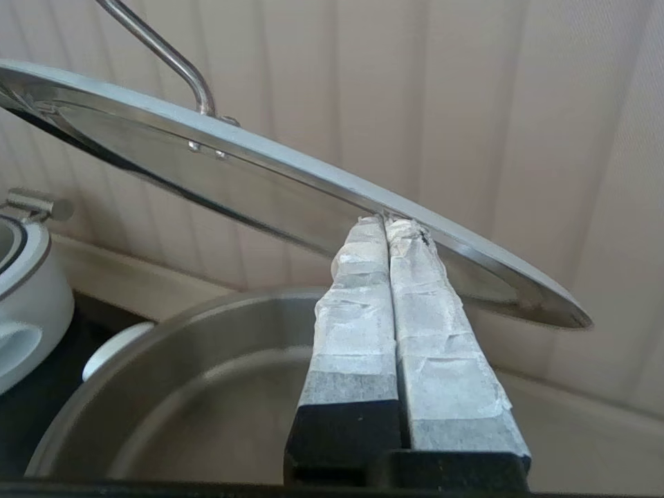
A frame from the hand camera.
**Question:** Depth to point (16, 404), please. Measure in cm. Write numbers in words.
**Answer:** forty-eight centimetres

**Question:** Using depth, how far is point (16, 404) from point (98, 246) in cm? Write numbers in words.
**Answer:** thirty-one centimetres

**Question:** Check the photo: how much farther is point (98, 246) than point (602, 436) in cm? Write numbers in words.
**Answer:** thirty-four centimetres

**Question:** Depth ordering question: point (114, 50) in front of point (625, 362) relative to the camera?
**Answer:** no

**Question:** How far into the scene is point (187, 321), counting from the camera in cm? Write numbers in words.
**Answer:** forty-two centimetres

